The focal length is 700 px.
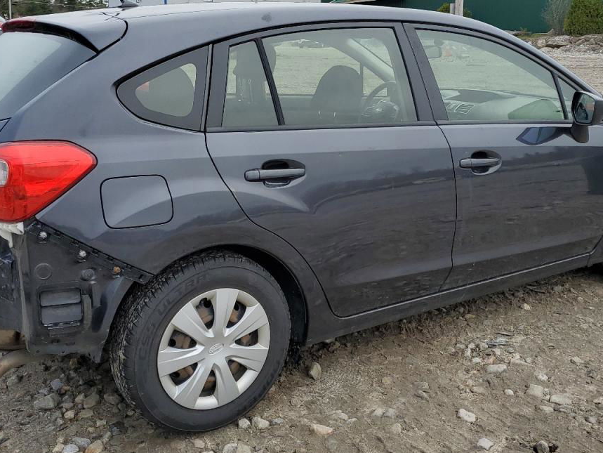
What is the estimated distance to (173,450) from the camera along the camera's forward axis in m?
2.69

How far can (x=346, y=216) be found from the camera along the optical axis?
112 inches

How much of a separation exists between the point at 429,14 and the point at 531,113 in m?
0.74

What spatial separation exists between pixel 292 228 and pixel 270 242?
0.36ft

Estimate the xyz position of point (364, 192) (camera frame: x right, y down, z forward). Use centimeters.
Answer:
(26, -14, 288)

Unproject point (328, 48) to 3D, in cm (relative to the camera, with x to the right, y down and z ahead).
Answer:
(12, -78, 301)

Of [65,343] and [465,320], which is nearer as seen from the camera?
[65,343]

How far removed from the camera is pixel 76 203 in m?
2.31

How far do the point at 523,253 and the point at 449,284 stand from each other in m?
0.49

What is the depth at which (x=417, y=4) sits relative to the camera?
4406 centimetres

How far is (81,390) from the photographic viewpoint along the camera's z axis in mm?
3090

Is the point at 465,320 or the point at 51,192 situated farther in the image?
the point at 465,320

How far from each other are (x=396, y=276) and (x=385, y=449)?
75cm

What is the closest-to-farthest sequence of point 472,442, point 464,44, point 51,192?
point 51,192 < point 472,442 < point 464,44

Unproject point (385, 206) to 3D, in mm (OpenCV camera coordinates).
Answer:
(354, -84, 2953)

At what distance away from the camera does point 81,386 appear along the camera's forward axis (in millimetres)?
3122

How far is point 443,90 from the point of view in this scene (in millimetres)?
3229

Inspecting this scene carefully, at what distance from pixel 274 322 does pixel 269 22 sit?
1.21 metres

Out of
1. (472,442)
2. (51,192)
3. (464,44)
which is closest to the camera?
(51,192)

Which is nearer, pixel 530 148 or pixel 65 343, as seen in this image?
pixel 65 343

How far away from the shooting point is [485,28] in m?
3.43

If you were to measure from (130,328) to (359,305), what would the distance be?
3.40 ft

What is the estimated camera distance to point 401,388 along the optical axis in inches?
123
